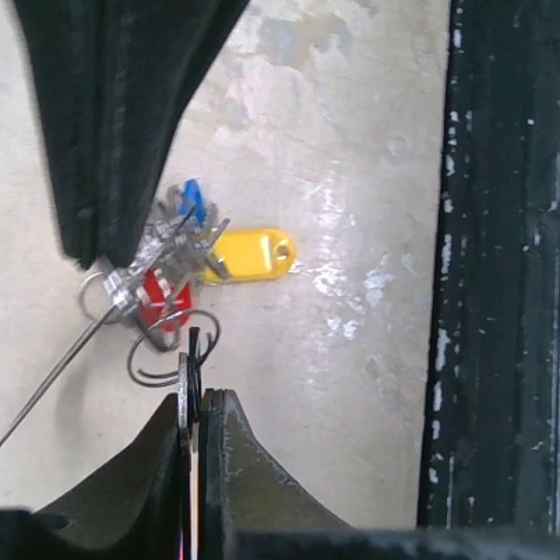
[INFO] the yellow tag located at x=257, y=250 / the thin key located at x=97, y=324 distance: 3 inches
[INFO] sensor-to-thin key located at x=97, y=324 distance: 10 inches
